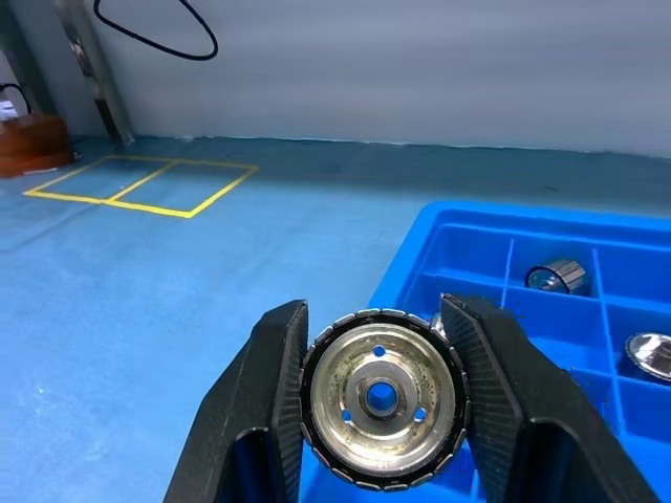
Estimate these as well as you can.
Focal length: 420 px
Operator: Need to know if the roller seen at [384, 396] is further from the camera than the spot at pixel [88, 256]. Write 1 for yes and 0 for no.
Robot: 0
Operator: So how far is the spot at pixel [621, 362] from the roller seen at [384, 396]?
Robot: A straight line from the spot at pixel [621, 362] to the roller seen at [384, 396] would be 0.237 m long.
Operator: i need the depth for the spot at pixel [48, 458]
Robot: The spot at pixel [48, 458] has a depth from the camera of 0.258 m.
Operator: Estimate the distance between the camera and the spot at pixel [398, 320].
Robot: The depth at the spot at pixel [398, 320] is 0.089 m.
